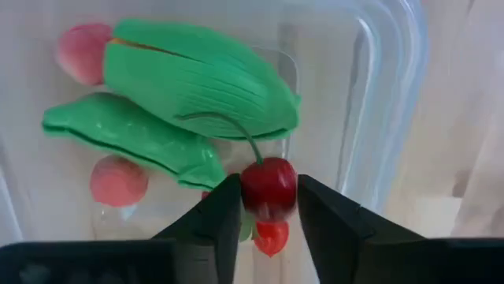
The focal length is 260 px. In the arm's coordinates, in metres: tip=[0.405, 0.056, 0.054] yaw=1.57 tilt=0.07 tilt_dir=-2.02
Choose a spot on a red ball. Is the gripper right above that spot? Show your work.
Red ball: pixel (268, 178)
Where the gripper would land: (276, 186)
Gap right in the picture ≈ -0.004 m
Gap up in the picture ≈ 0.006 m
Picture right, in the arm's axes = (cos(yaw), sin(yaw)) = (cos(1.57), sin(1.57)) = (0.001, 1.000)
Picture up, in the arm's axes = (-sin(yaw), cos(yaw)) = (-1.000, 0.001)
Move = gap right × picture right + gap up × picture up = -0.004 × (0.001, 1.000) + 0.006 × (-1.000, 0.001) = (-0.006, -0.004) m
New position = tip + move = (0.405, 0.056) + (-0.006, -0.004) = (0.399, 0.052) m
Distance to move = √((-0.006)² + (-0.004)²) = 0.007 m
Lined up (within 0.02 m)? 0.007 < 0.02, so yes
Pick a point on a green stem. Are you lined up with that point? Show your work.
Green stem: pixel (207, 113)
Where the gripper would land: (276, 186)
Gap right in the picture ≈ -0.034 m
Gap up in the picture ≈ 0.026 m
Picture right, in the arm's axes = (cos(yaw), sin(yaw)) = (cos(1.57), sin(1.57)) = (0.001, 1.000)
Picture up, in the arm's axes = (-sin(yaw), cos(yaw)) = (-1.000, 0.001)
Move = gap right × picture right + gap up × picture up = -0.034 × (0.001, 1.000) + 0.026 × (-1.000, 0.001) = (-0.026, -0.034) m
New position = tip + move = (0.405, 0.056) + (-0.026, -0.034) = (0.379, 0.022) m
Distance to move = √((-0.026)² + (-0.034)²) = 0.043 m
Lined up (within 0.02 m)? 0.043 ≥ 0.02, so no
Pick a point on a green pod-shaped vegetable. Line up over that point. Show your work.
Green pod-shaped vegetable: pixel (184, 70)
Where the gripper would land: (276, 186)
Gap right in the picture ≈ -0.042 m
Gap up in the picture ≈ 0.047 m
Picture right, in the arm's axes = (cos(yaw), sin(yaw)) = (cos(1.57), sin(1.57)) = (0.001, 1.000)
Picture up, in the arm's axes = (-sin(yaw), cos(yaw)) = (-1.000, 0.001)
Move = gap right × picture right + gap up × picture up = -0.042 × (0.001, 1.000) + 0.047 × (-1.000, 0.001) = (-0.047, -0.042) m
New position = tip + move = (0.405, 0.056) + (-0.047, -0.042) = (0.358, 0.014) m
Distance to move = √((-0.047)² + (-0.042)²) = 0.063 m
Lined up before the move (within 0.02 m)? 0.063 ≥ 0.02, so no
